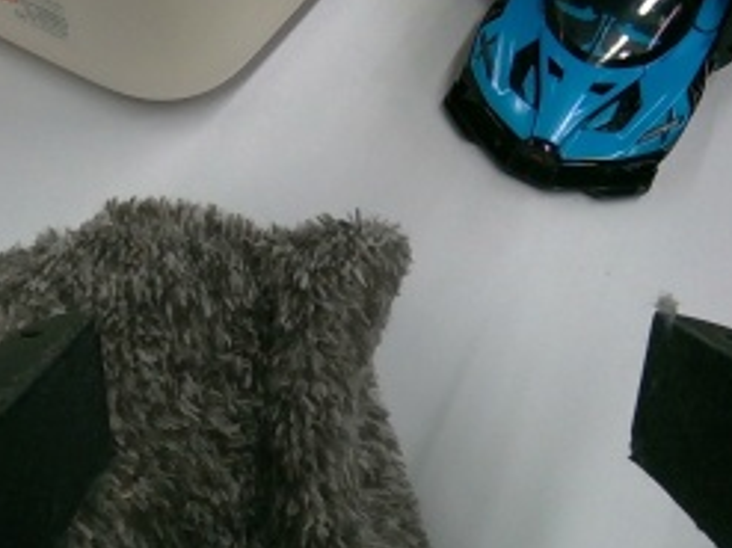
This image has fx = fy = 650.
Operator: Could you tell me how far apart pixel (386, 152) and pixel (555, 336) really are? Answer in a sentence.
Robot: Pixel (386, 152) and pixel (555, 336) sit about 7.5 centimeters from each other.
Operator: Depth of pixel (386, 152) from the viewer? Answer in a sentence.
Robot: By my estimate, pixel (386, 152) is 20.4 centimeters from the camera.
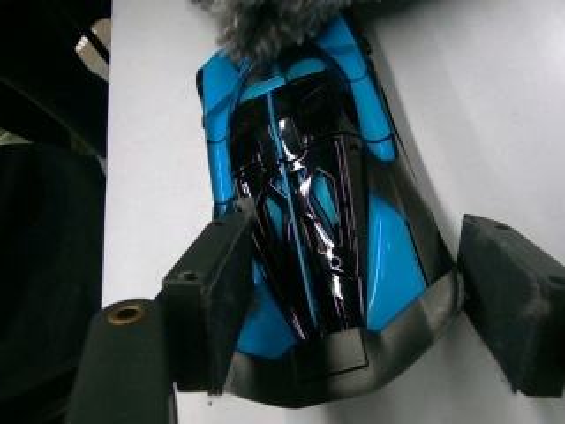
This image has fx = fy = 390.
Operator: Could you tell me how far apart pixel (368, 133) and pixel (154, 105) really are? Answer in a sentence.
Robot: Pixel (368, 133) and pixel (154, 105) sit about 14.2 centimeters from each other.
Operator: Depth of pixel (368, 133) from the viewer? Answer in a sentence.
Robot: By my estimate, pixel (368, 133) is 9.6 centimeters from the camera.
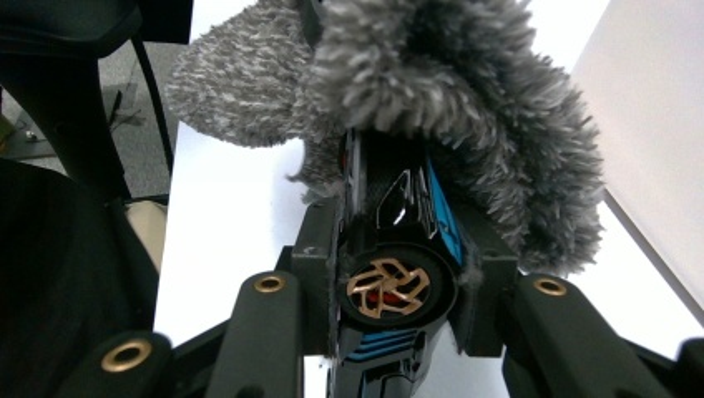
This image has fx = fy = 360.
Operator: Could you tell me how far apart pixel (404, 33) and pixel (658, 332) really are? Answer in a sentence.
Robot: Pixel (404, 33) and pixel (658, 332) sit about 22.7 centimeters from each other.
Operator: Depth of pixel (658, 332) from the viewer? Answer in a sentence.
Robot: By my estimate, pixel (658, 332) is 19.8 centimeters from the camera.
